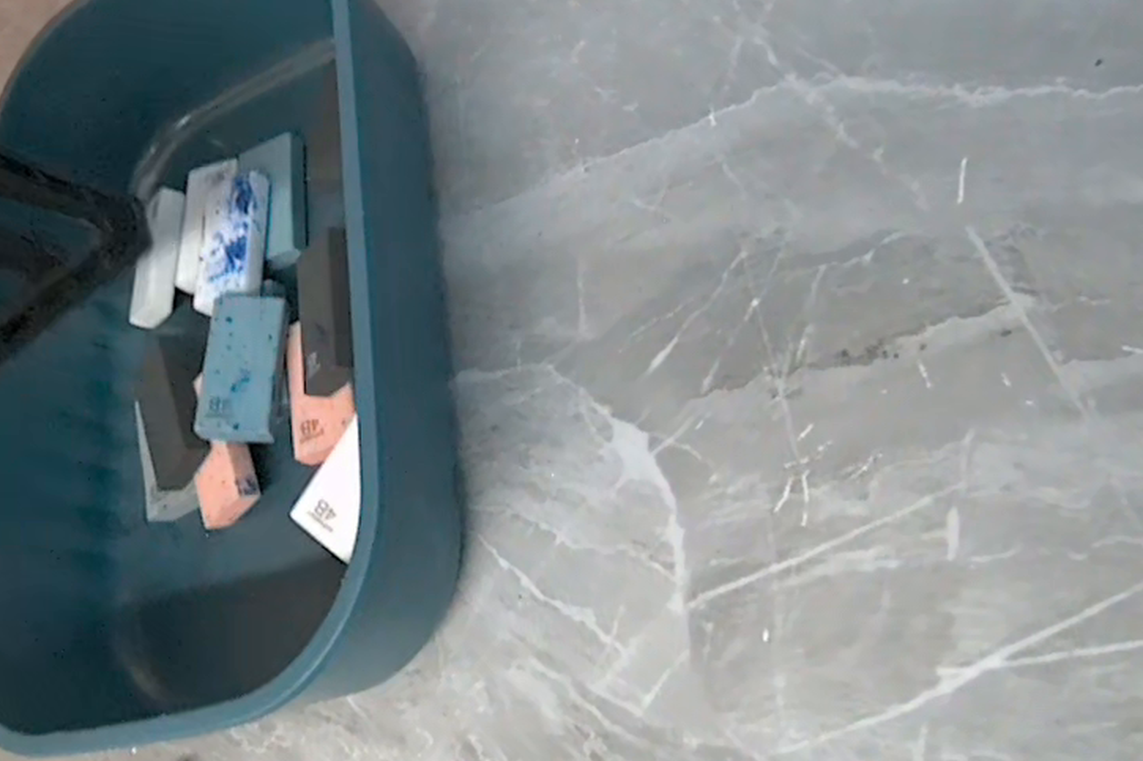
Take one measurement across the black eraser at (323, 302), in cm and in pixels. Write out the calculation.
True size ≈ 4.7 cm
Opposite edges: (319, 237), (330, 396)
Size in the image = √((330 - 319)² + (396 - 237)²) = 159 px
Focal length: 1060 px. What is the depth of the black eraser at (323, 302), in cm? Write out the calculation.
Depth = focal length × true size / size in the image = 1060 × 4.7 / 159 = 31.3 cm
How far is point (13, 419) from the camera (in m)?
0.362
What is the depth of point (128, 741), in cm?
27.8
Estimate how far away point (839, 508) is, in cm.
26.4
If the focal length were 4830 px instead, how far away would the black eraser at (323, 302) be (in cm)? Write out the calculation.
Depth = focal length × true size / size in the image = 4830 × 4.7 / 159 = 142.8 cm
